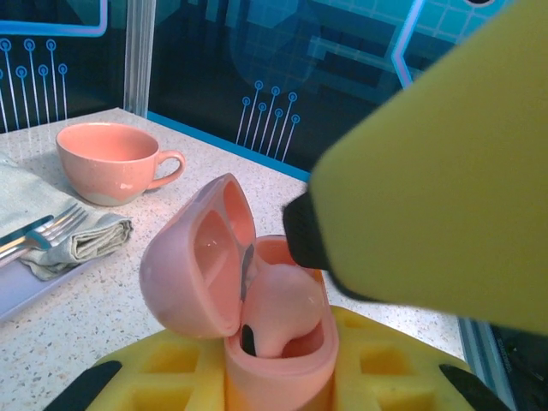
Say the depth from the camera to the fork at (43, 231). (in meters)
0.33 meters
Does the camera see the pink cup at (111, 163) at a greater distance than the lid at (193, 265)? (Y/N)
Y
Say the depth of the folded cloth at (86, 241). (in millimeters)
318 millimeters
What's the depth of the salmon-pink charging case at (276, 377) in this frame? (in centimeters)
5 centimeters
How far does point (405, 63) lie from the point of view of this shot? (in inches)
22 inches
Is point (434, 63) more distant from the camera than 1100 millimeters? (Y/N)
N
